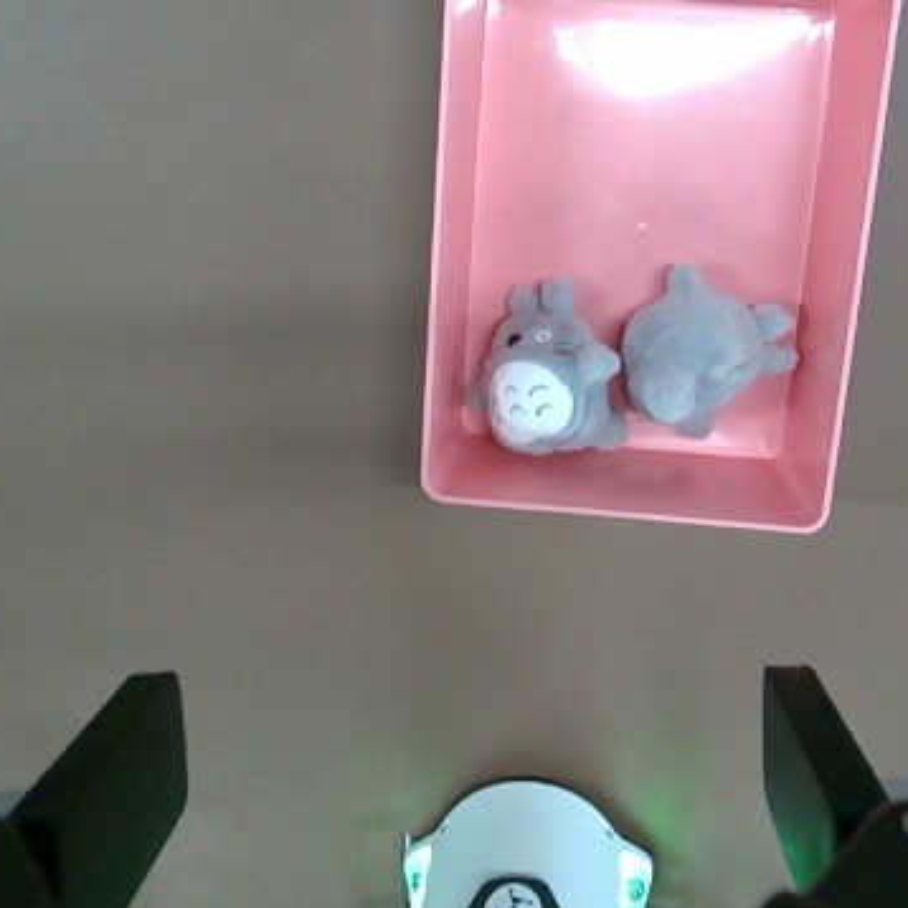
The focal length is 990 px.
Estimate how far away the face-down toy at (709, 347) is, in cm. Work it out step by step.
Actual span ≈ 9.0 cm
Opposite edges: (672, 429), (732, 298)
Span in the image = √((732 - 672)² + (429 - 298)²) = 144 px
Distance from the camera = focal length · actual span / span in the image = 990 · 9.0 / 144 = 61.9 cm
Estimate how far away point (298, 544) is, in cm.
71.0
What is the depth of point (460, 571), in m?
0.706
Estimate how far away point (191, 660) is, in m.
0.738
